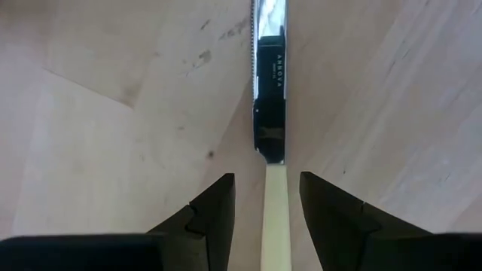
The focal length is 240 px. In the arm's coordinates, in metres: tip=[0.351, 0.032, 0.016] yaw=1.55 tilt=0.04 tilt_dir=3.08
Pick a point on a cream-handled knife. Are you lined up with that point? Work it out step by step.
Cream-handled knife: pixel (272, 113)
Going straight down, the gripper lands at: (262, 166)
Gap right in the image ≈ 0.003 m
Gap up in the image ≈ 0.028 m
Image right, in the arm's axes = (cos(yaw), sin(yaw)) = (cos(1.55), sin(1.55)) = (0.021, 1.000)
Image up, in the arm's axes = (-sin(yaw), cos(yaw)) = (-1.000, 0.021)
Move = gap right · image right + gap up · image up = 0.003 · (0.021, 1.000) + 0.028 · (-1.000, 0.021) = (-0.028, 0.004) m
Goal = tip + move = (0.351, 0.032) + (-0.028, 0.004) = (0.323, 0.036) m
Length of the move = √((-0.028)² + 0.004²) = 0.028 m
Lined up (within 0.02 m)? 0.028 ≥ 0.02, so no
